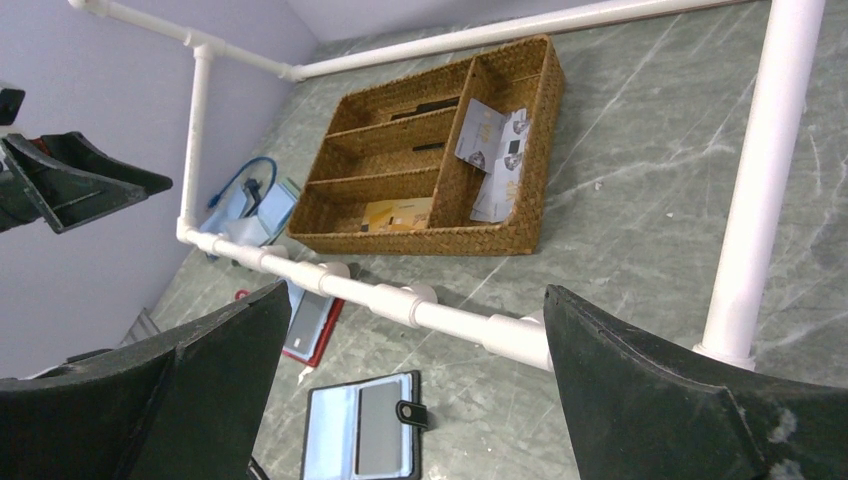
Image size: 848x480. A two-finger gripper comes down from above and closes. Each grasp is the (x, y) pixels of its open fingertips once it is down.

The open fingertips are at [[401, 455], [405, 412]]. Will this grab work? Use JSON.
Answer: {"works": false, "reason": "finger_hits_object"}

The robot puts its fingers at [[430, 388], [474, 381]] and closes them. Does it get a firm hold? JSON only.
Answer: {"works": false, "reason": "misses"}

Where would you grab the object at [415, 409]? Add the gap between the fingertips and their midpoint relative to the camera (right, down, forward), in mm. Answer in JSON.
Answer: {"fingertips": [[412, 392], [420, 438]], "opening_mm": 43, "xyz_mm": [-14, 167, 410]}

